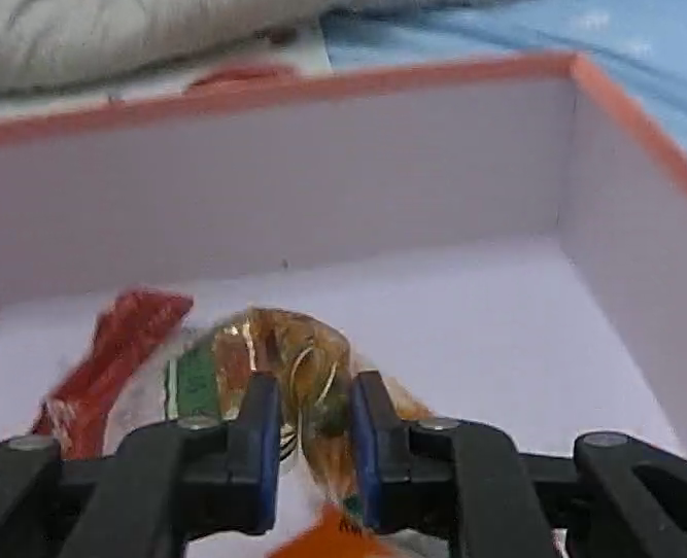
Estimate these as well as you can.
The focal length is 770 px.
Along the optical axis, the surface at <203, 5> is offset behind the surface at <490, 386> by twenty centimetres.
Comparing the surface at <327, 203> and the surface at <620, 500>, the more distant object is the surface at <327, 203>.
Comparing the surface at <2, 207> with the surface at <534, 257>, the object at greater depth is the surface at <534, 257>.
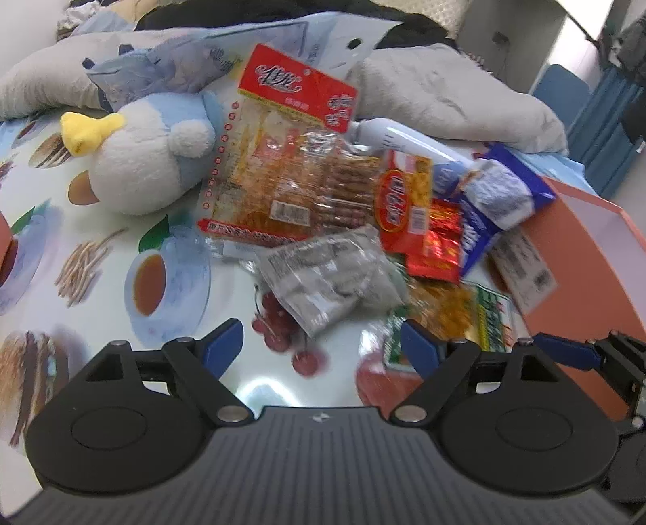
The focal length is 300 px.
Along the optical axis, the surface at <479, 57> is offset behind the surface at <487, 116> by one hundred ten centimetres.
Comparing the surface at <256, 159> and the surface at <163, 135>, the more distant object is the surface at <256, 159>.
Comparing the surface at <442, 412> with the surface at <148, 36>, the object at greater depth is the surface at <148, 36>.
